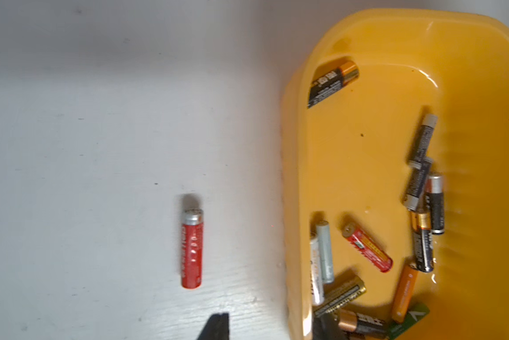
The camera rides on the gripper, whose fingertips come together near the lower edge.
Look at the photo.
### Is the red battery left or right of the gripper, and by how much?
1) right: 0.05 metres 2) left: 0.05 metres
2) left: 0.05 metres

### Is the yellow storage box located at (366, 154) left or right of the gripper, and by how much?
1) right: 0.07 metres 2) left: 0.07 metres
1) right: 0.07 metres

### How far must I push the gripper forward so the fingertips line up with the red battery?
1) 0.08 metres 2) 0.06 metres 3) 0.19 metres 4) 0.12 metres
1) 0.08 metres

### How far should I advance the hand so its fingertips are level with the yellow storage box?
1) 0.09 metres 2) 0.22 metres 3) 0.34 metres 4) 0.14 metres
4) 0.14 metres

